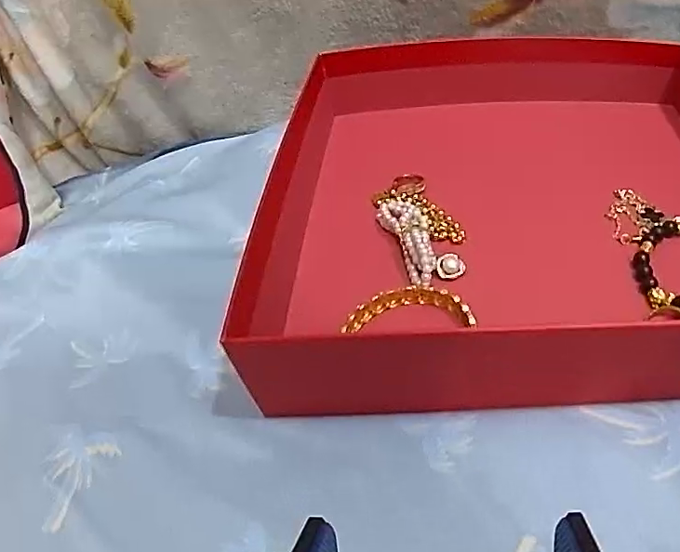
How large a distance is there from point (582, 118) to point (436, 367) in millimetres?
234

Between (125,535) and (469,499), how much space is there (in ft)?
0.406

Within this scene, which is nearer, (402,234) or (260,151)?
(402,234)

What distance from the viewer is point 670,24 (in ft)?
1.039

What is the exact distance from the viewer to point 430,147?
1.103ft

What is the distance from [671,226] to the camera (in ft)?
0.815

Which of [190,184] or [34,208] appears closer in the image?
[190,184]

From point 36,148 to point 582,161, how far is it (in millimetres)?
492

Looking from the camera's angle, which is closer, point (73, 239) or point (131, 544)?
point (131, 544)

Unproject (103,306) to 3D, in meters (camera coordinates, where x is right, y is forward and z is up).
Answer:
(-0.136, 0.308, -0.012)

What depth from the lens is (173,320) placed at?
285 millimetres

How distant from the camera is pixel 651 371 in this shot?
176 mm

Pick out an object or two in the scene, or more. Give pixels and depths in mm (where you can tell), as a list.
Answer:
- shallow red tray (536,371): 183 mm
- pale blue palm-print sheet (6,445): 234 mm
- pearl strand (410,236)
- gold bangle (410,312)

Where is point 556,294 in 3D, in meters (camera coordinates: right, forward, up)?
(0.095, 0.239, -0.006)

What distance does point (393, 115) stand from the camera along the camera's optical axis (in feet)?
1.216

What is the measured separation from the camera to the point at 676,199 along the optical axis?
0.884 feet

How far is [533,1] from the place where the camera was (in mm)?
336

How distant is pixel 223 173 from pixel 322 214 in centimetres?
11.3
